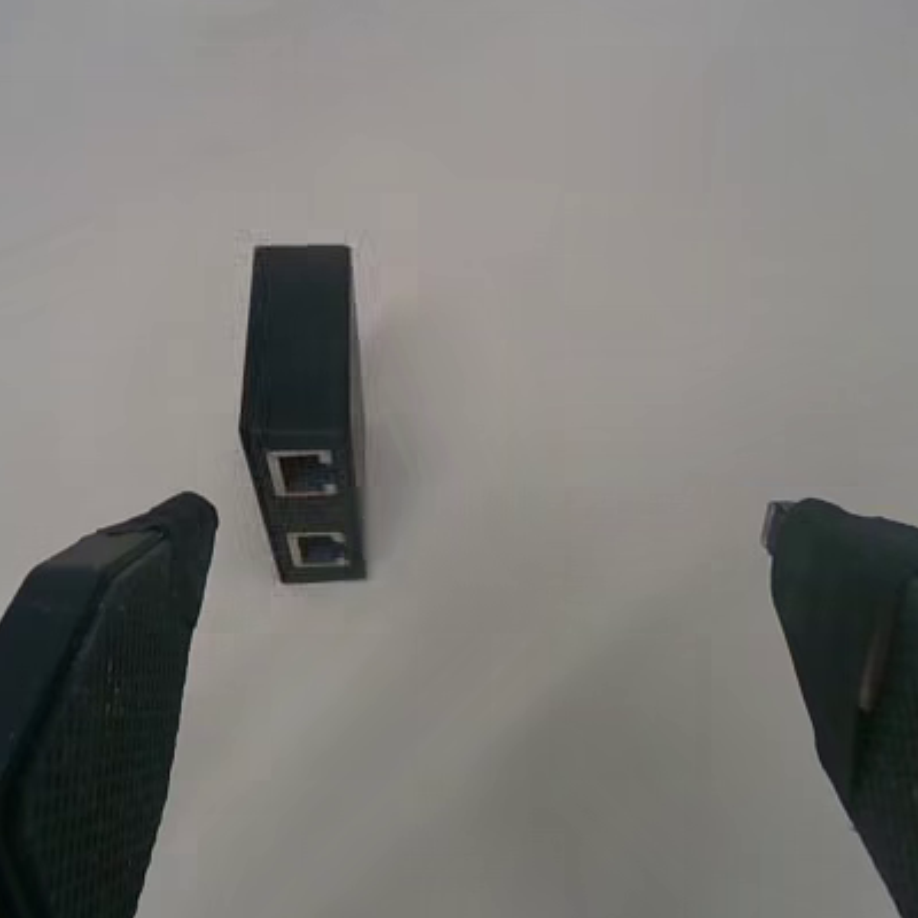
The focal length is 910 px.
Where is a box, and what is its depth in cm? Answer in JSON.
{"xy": [301, 407], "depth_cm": 15.9}
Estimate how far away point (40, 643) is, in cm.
6.7
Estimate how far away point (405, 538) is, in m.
0.195
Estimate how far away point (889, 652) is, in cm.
7.5
